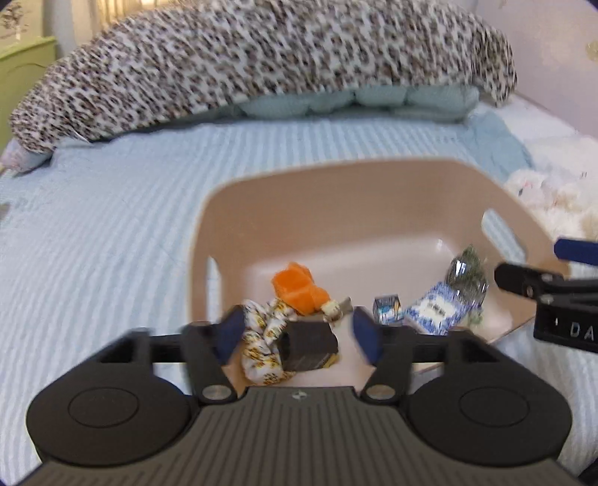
Where in the image do you see a blue-white packet, and how far from the camera (in millimetres)? (Use 'NOT_FOUND' if it's out of view.) (435,310), 239 millimeters
Which object lies further away from the lens, the spot at (134,238) or the beige plastic bin at (336,194)? (Use 'NOT_FOUND' if it's out of view.) spot at (134,238)
Camera distance of the spot at (467,191)? [millimetres] Just the number. 272
Report the depth value at the spot at (234,142). [millimetres] Just the number. 534
